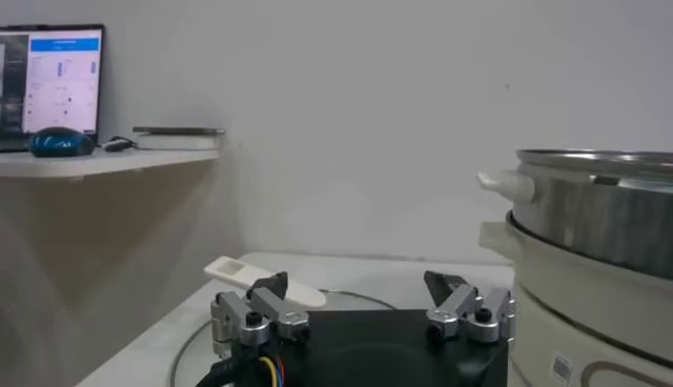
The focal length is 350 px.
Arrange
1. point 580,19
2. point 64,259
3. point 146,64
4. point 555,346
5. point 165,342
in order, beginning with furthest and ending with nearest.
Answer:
1. point 64,259
2. point 146,64
3. point 580,19
4. point 165,342
5. point 555,346

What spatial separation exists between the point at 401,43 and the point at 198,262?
1.946ft

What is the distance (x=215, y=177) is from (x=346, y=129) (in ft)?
0.926

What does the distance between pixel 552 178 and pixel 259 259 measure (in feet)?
1.760

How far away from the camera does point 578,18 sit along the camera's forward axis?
559mm

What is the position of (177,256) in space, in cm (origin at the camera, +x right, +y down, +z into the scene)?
(-34.9, 12.7, 73.8)

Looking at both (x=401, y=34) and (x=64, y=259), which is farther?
(x=64, y=259)

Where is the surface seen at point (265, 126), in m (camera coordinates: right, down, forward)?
(-0.143, -0.135, 0.664)

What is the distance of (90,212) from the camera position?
74.3 cm

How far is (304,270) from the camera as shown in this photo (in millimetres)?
617

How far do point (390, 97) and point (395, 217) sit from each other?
0.222 meters

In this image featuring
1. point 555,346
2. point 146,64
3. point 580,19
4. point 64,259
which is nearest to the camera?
point 555,346

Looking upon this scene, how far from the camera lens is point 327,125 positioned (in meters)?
0.649

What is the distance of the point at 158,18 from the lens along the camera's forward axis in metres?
0.655

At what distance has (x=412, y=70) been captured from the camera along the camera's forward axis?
23.99 inches

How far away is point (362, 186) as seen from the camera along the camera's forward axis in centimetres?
66.1

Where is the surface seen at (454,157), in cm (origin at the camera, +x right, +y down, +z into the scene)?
(20.9, -7.2, 62.6)

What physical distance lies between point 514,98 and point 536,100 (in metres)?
0.037

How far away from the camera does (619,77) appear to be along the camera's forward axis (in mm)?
566

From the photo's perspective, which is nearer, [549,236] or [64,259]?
[549,236]

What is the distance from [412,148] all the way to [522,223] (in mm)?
347

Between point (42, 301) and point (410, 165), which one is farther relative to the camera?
point (42, 301)

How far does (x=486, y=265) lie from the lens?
25.26 inches
